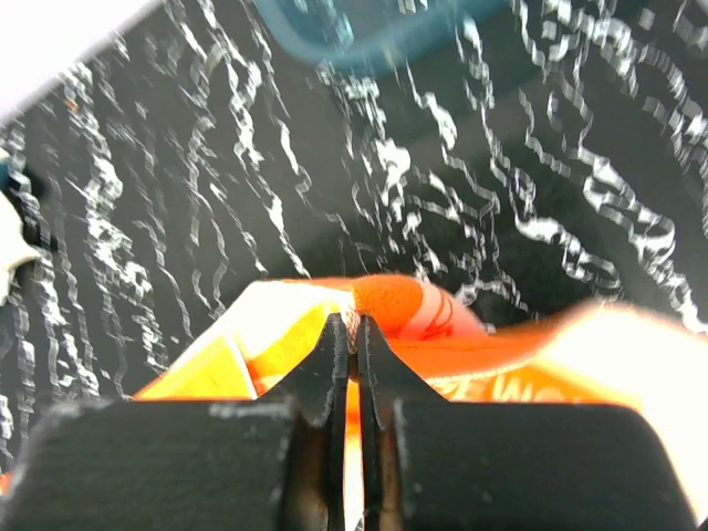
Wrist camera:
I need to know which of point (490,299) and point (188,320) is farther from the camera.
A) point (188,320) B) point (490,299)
A
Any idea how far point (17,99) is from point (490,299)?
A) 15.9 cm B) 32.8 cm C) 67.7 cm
C
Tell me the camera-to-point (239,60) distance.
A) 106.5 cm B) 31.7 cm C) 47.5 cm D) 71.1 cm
C
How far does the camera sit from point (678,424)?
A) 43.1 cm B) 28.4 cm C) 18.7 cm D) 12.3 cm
B
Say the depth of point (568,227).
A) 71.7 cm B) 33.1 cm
B
